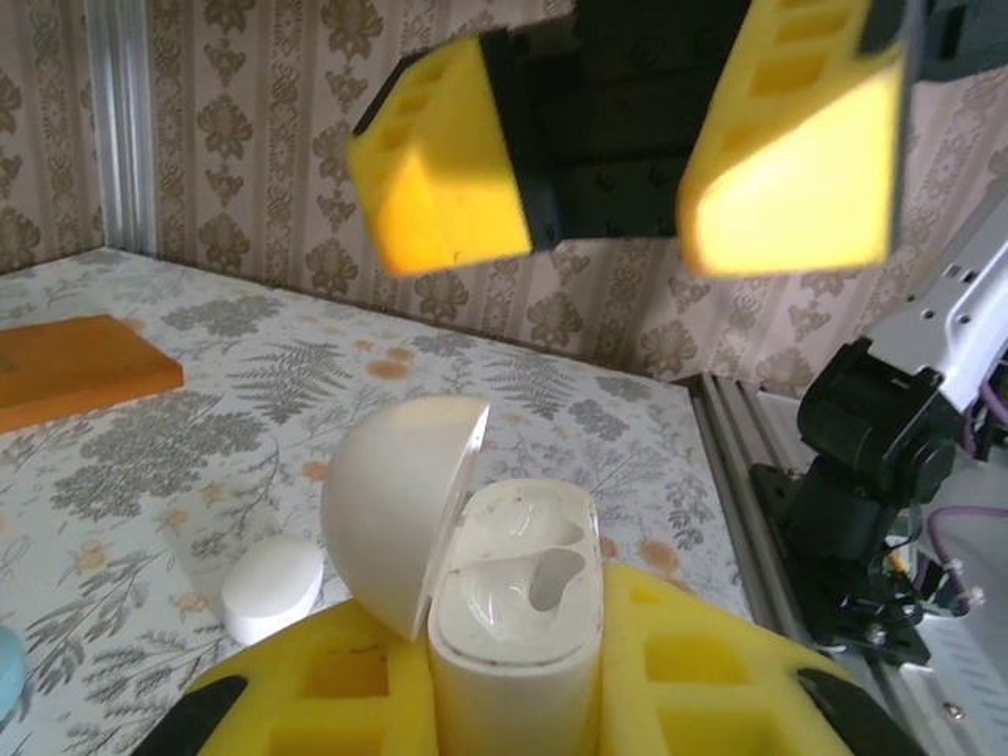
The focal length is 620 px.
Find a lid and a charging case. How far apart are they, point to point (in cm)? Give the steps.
Lid: pixel (396, 504), depth ≈ 6.8 cm
Charging case: pixel (518, 622), depth ≈ 6.7 cm
Difference across the image ≈ 1.9 cm
Depth difference = 6.8 - 6.7 = 0.1 cm
Distance = sqrt(difference across the image^2 + depth difference^2) = sqrt(1.9^2 + 0.1^2) = 1.9 cm
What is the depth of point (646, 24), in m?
0.146
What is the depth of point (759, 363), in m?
0.725
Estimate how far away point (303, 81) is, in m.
0.673
